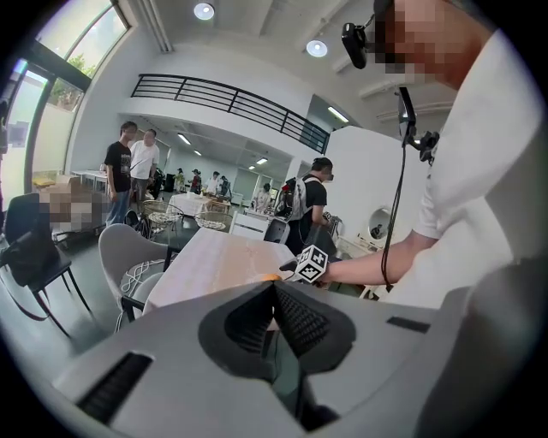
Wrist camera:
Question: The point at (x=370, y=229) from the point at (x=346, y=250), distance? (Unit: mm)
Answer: About 615 millimetres.

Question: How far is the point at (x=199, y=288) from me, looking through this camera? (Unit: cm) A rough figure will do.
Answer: About 38 centimetres.

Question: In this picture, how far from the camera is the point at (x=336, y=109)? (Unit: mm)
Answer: About 3654 millimetres.

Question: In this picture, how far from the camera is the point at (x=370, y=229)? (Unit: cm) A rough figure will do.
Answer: About 214 centimetres.

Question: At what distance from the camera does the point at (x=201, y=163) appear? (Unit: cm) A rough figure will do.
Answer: About 574 centimetres.

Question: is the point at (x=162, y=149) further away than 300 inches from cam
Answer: No.

